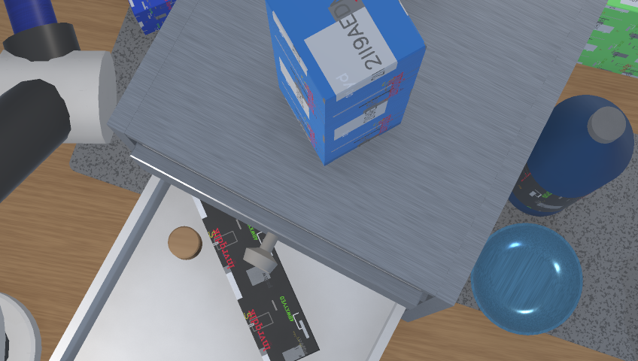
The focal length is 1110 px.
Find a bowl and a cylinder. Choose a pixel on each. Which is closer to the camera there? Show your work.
Bowl: at (527, 279), depth ≈ 125.1 cm
Cylinder: at (185, 243), depth ≈ 96.6 cm
Depths: 96.6 < 125.1
Answer: cylinder
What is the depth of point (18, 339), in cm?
121.4
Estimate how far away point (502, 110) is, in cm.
83.3
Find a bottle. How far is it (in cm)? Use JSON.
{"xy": [574, 155], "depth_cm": 101.1}
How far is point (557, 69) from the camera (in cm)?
83.8
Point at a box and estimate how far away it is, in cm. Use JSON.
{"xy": [344, 68], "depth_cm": 61.8}
